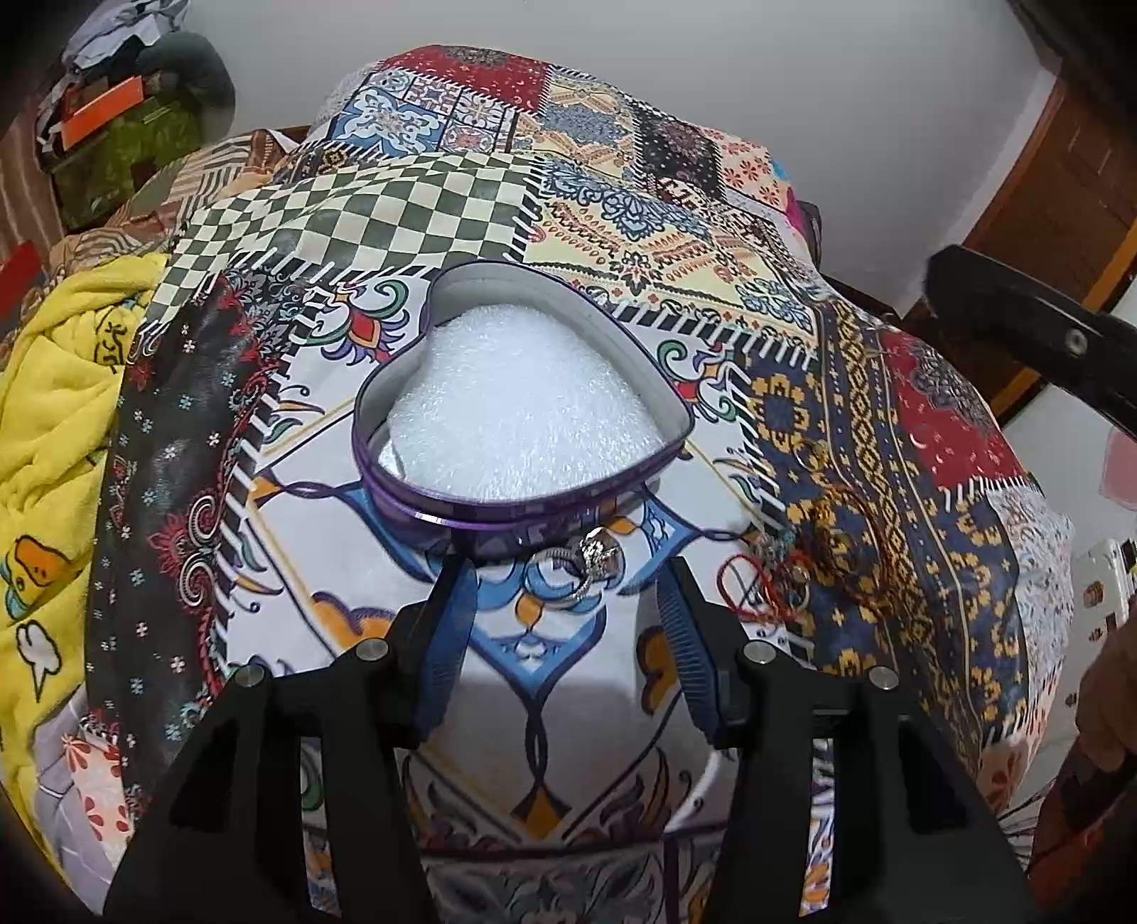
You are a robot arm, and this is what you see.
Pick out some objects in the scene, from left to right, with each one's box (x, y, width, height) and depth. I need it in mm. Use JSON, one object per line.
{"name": "purple heart-shaped box", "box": [352, 260, 342, 301], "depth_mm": 104}
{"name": "white foam sheet", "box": [379, 305, 285, 196], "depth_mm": 135}
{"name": "silver ring", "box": [792, 438, 39, 34], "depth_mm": 204}

